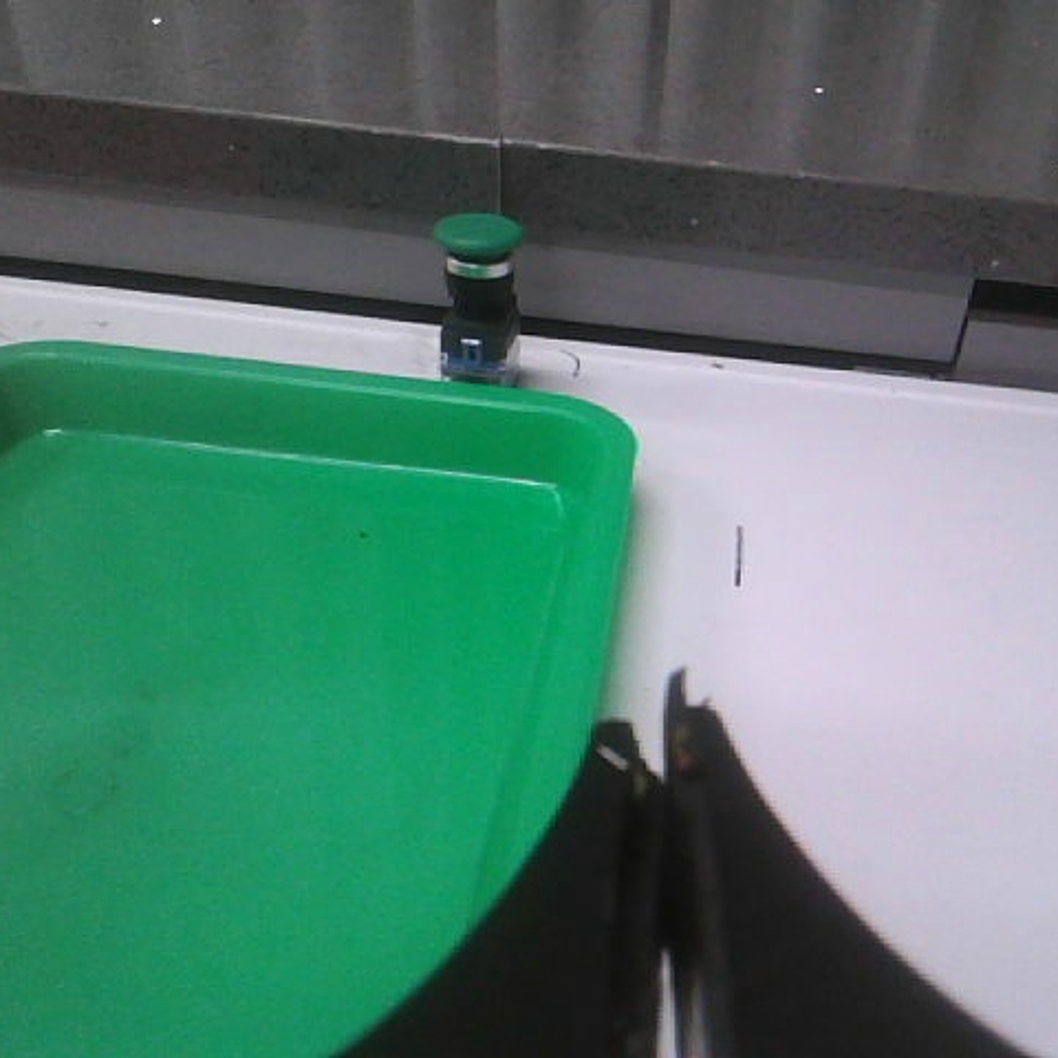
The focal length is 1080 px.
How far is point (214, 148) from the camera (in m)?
0.503
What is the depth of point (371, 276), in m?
0.541
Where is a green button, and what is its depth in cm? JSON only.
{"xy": [472, 236], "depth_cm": 44.8}
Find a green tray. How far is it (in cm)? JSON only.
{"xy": [276, 618], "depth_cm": 34.9}
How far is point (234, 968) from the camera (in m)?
0.249
